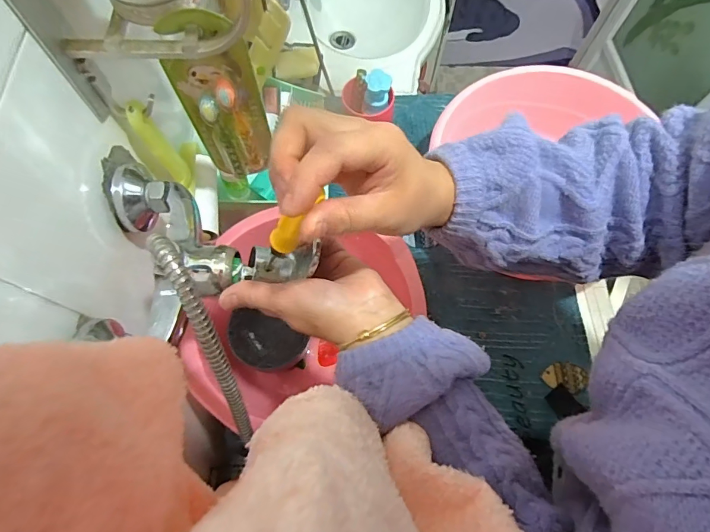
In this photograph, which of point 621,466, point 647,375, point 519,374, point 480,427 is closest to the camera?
point 621,466

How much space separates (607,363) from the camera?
24.8 centimetres

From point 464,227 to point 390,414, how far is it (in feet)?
0.436

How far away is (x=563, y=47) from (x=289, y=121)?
216.7 cm

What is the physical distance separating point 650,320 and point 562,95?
52.3 centimetres

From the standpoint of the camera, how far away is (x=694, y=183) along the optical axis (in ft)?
0.865

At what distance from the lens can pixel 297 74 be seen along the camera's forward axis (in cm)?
79.0

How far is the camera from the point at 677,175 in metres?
0.272

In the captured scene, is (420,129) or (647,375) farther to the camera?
(420,129)

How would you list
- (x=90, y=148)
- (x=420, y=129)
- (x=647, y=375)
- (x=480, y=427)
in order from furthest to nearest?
(x=420, y=129) > (x=90, y=148) > (x=480, y=427) > (x=647, y=375)

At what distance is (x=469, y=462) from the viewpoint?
254mm

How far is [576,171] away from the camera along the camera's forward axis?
0.274 meters

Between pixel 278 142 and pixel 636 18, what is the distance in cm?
165.3

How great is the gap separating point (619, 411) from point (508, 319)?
1.285ft

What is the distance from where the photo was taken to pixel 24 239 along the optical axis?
26.0 cm

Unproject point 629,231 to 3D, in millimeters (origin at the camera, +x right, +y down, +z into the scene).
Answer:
(194, -25, 290)

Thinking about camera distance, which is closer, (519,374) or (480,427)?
(480,427)

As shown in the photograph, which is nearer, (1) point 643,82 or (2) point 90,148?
(2) point 90,148

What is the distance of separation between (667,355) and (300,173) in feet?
0.708

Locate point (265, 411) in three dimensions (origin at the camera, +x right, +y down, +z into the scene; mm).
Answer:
(-114, 185, 522)

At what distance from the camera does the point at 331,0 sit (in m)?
0.979

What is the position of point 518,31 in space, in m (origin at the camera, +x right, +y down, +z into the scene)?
(0.776, -1.111, 1.950)

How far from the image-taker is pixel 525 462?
264 millimetres
